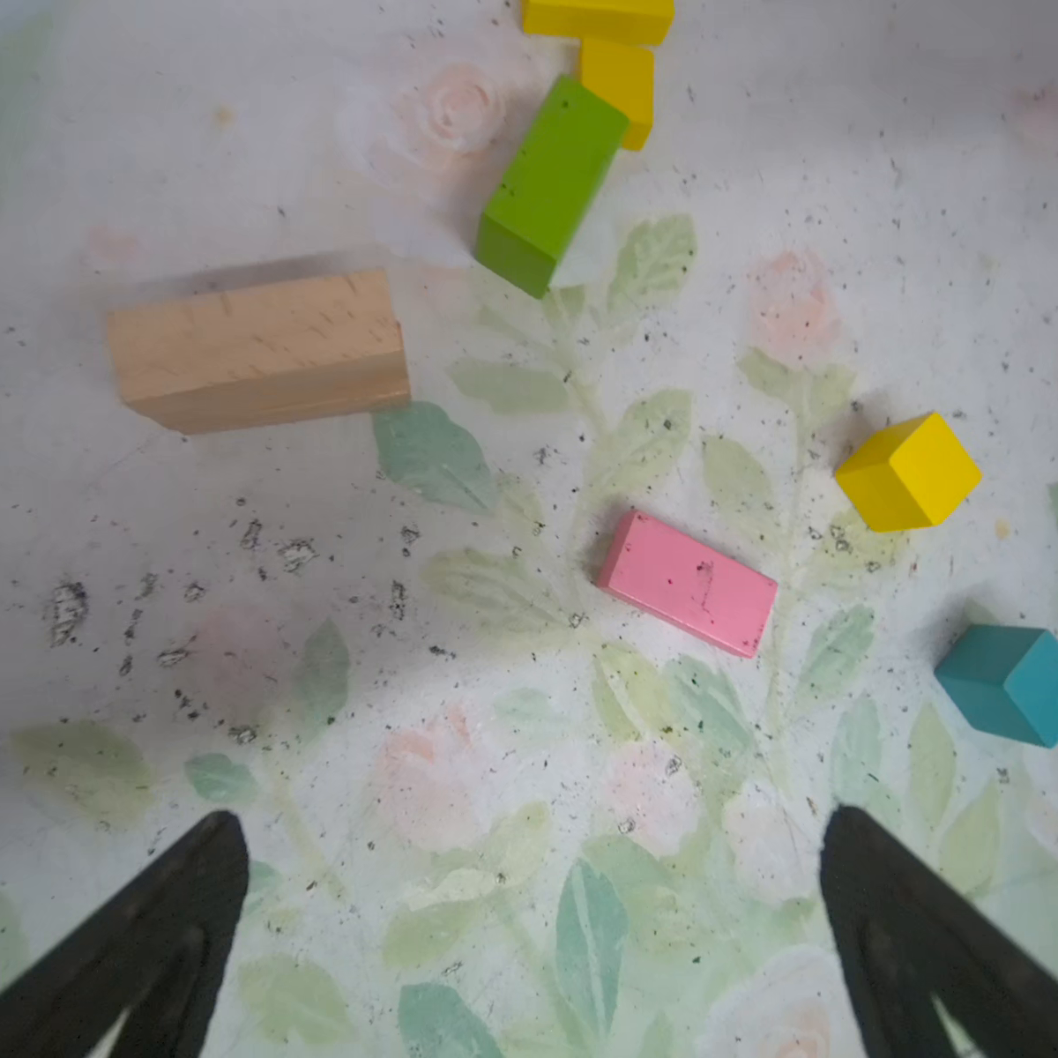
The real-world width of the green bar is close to one inch.
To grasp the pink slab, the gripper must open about one inch.
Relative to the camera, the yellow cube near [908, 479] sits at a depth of eight inches.
